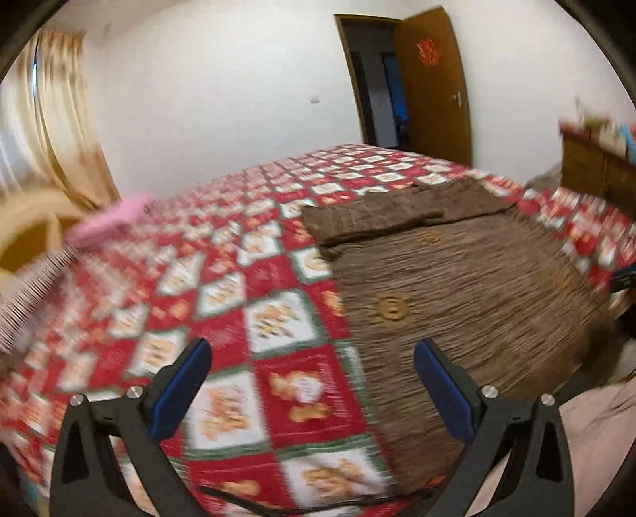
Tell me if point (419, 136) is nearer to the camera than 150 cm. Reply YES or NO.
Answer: NO
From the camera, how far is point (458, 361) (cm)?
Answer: 18.5 cm
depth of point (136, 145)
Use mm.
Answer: 1567 mm
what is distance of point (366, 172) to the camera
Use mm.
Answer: 742 mm
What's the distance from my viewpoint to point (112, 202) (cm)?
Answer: 138.8 cm
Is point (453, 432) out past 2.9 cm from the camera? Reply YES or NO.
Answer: YES
